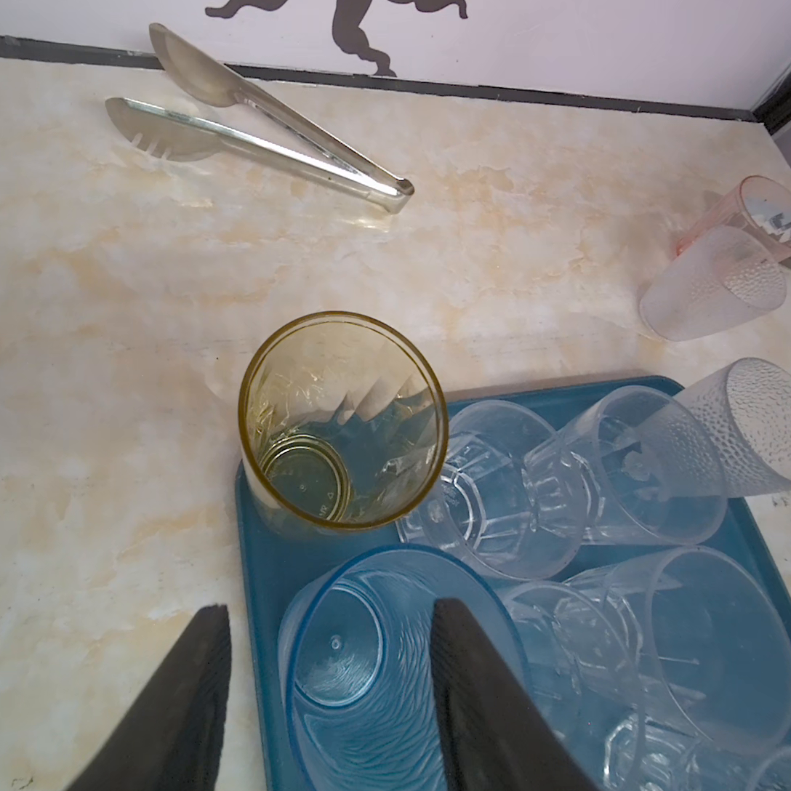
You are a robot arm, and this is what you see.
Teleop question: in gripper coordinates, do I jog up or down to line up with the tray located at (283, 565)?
down

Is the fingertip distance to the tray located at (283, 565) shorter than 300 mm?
yes

